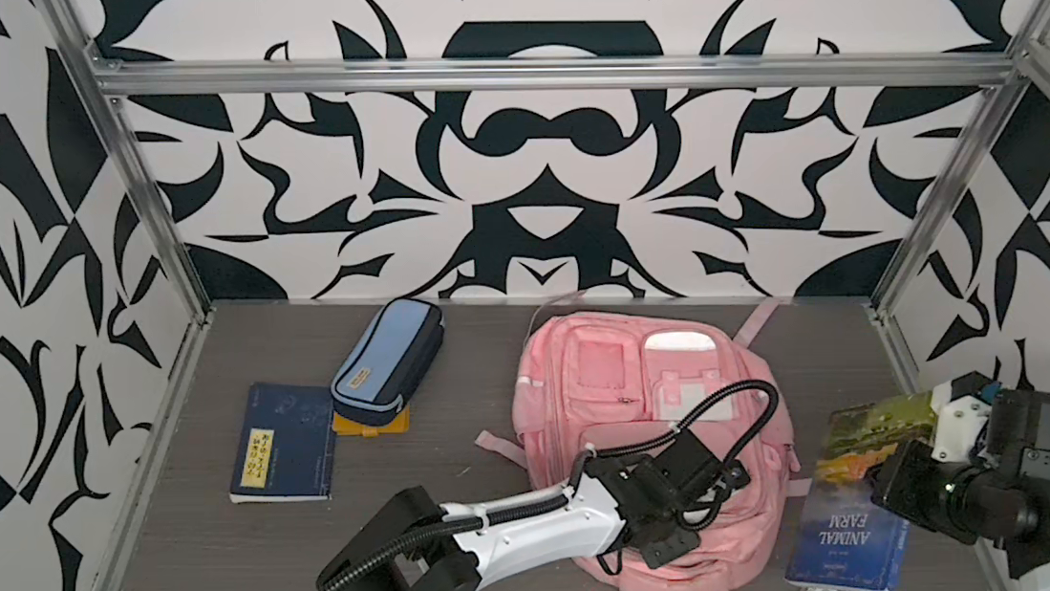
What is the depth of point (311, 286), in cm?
126.9
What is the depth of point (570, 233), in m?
1.193
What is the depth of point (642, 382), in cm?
106.2
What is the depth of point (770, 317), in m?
1.229
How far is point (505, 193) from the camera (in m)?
1.134
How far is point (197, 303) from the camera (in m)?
1.254
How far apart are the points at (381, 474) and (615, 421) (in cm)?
34.4
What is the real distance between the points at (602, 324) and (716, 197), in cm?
27.2
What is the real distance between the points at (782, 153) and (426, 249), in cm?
57.2
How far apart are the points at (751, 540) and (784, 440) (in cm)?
21.2
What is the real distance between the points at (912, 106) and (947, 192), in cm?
16.0
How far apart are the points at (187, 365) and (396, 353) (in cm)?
39.1
